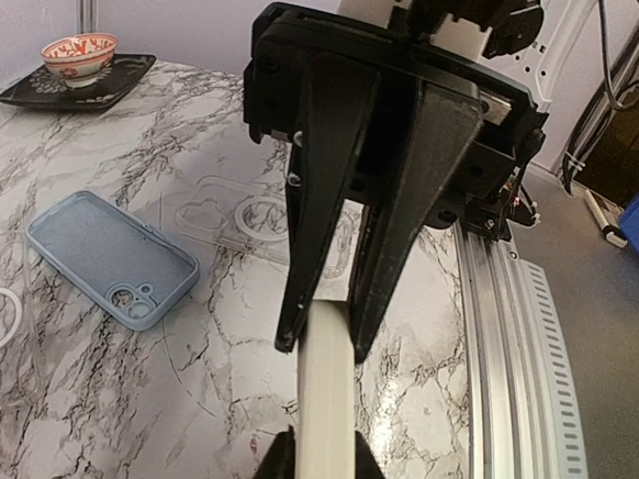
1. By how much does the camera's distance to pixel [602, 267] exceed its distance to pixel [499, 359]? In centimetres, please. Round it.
Just about 16 centimeters.
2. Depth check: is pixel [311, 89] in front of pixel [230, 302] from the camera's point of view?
Yes
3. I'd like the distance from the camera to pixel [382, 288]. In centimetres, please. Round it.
I'd say 9 centimeters.
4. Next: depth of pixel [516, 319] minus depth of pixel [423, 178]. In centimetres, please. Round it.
I'd say 23 centimeters.
